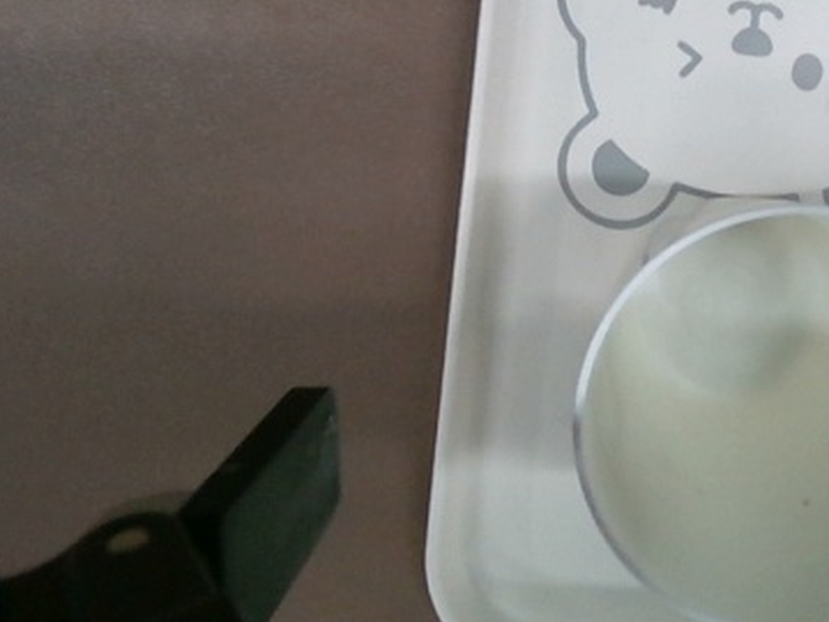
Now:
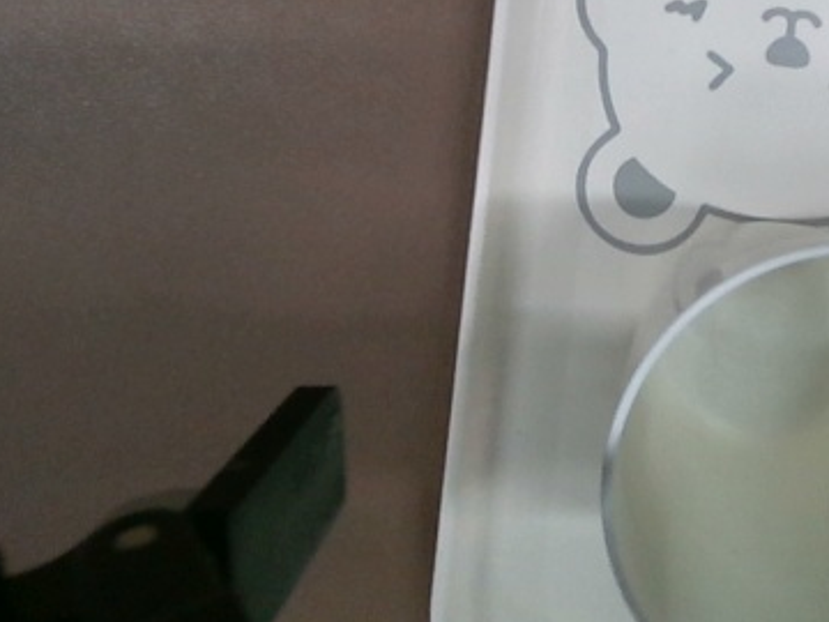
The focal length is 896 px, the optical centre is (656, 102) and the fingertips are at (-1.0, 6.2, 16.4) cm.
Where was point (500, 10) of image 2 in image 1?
[486, 5]
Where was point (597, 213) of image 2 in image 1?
[577, 191]
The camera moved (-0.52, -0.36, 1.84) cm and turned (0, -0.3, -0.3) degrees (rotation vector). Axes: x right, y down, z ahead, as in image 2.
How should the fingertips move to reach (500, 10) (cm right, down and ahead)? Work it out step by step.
In image 1: (486, 5)
Lens distortion: small
Without the rotation = (486, 5) rotated by (0, 0.3, 0.3) degrees = (491, 4)
Parallax in x = 491 − 500 = -9 px, too small to triangulate
Estimated depth ≈ 20.1 cm
Right of the camera = (x − centre x) × depth ÷ focal length = (500 − 656) × 20.1 ÷ 896 = -3.5 cm
Down from the camera = (y − centre y) × depth ÷ focal length = (10 − 102) × 20.1 ÷ 896 = -2.1 cm
From the fingertips = (right, down, depth) − fingertips = (-3.5, -2.1, 20.1) − (-1.0, 6.2, 16.4) = (-2.5, -8.3, 3.7) cm
Between the fingers? no
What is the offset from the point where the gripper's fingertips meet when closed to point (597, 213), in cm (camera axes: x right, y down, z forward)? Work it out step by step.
In image 1: (577, 191)
Lens distortion: small
Without the rotation = (577, 191) rotated by (0, 0.3, 0.3) degrees = (581, 191)
Parallax in y = 191 − 213 = -22 px
Pixels from centre = 191 − 102 = 89 px
Depth = (focal length × move down − pixels from centre × move ahead) ÷ parallax = (896 × (-0.36) − 89 × 1.84) ÷ (-22) = (-322.56 − 163.76) ÷ (-22) = -486.32 ÷ (-22) = 22.1 cm
Right of the camera = (x − centre x) × depth ÷ focal length = (597 − 656) × 22.1 ÷ 896 = -1.5 cm
Down from the camera = (y − centre y) × depth ÷ focal length = (213 − 102) × 22.1 ÷ 896 = 2.7 cm
From the fingertips = (right, down, depth) − fingertips = (-1.5, 2.7, 22.1) − (-1.0, 6.2, 16.4) = (-0.5, -3.5, 5.7) cm
Between the fingers? no
